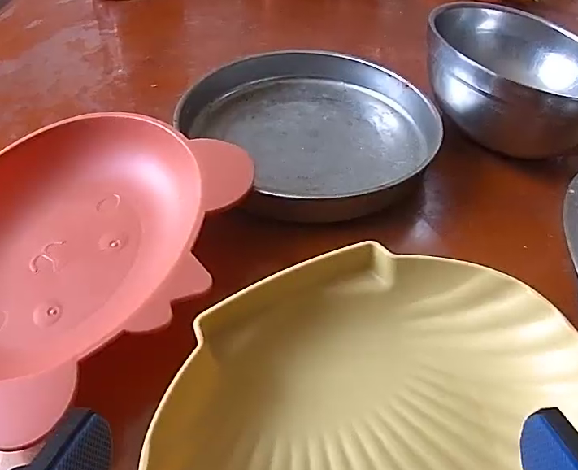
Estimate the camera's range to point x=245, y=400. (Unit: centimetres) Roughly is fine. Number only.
16

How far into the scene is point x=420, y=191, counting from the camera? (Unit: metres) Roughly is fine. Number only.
0.25

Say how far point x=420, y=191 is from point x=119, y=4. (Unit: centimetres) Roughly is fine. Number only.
36

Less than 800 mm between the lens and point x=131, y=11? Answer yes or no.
yes

